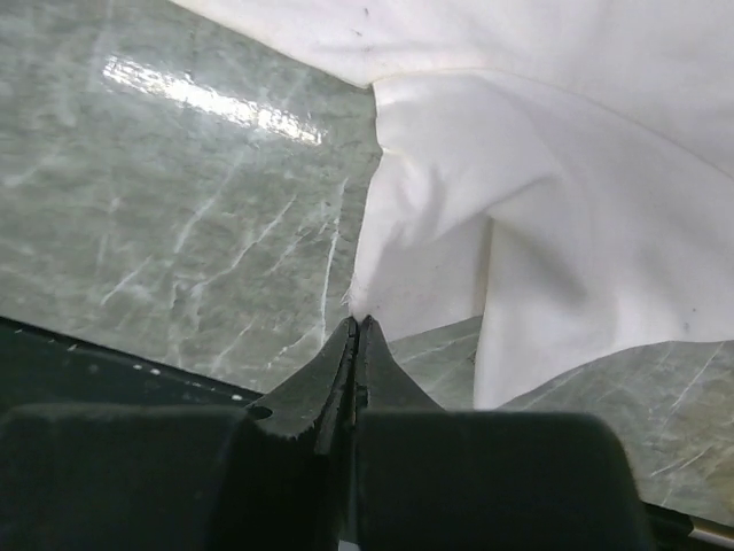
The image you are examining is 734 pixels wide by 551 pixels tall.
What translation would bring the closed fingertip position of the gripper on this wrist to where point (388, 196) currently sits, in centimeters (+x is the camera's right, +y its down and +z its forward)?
(1.1, -5.1, 4.4)

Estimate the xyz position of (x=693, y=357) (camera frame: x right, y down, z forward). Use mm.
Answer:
(168, 45, 236)

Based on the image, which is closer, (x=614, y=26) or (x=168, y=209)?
(x=614, y=26)

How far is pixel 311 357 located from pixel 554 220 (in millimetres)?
150

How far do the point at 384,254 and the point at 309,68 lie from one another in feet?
0.27

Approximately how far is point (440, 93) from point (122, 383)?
25.6 cm

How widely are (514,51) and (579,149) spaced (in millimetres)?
48

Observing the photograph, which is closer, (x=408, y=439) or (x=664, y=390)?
(x=408, y=439)

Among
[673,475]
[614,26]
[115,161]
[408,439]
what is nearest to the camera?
[408,439]

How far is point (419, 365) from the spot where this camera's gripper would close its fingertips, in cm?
11.6

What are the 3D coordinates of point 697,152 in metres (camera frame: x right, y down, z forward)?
(0.134, -0.050, 0.186)

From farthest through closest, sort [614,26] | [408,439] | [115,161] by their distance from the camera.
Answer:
[115,161] → [614,26] → [408,439]

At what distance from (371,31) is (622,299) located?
16.6cm

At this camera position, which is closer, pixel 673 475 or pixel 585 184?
pixel 585 184

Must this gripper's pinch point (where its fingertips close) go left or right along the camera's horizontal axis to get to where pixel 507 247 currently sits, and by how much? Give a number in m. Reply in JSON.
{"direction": "right", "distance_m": 0.066}

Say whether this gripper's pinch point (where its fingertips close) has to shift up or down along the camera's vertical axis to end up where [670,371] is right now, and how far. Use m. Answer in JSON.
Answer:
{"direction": "down", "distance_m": 0.035}

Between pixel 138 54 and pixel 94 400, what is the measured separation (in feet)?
0.72

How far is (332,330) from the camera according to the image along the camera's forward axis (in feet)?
0.82

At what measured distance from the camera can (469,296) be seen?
22.7cm

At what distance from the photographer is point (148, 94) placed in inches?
7.73

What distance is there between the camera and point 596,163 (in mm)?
188

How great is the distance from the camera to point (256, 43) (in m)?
0.18

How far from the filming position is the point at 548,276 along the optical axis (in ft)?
0.69

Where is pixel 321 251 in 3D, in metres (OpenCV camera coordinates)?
(-0.027, -0.011, 0.226)

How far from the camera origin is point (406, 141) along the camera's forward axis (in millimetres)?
189

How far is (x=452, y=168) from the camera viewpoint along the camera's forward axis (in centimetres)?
18.8

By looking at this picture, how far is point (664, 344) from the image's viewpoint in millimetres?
234
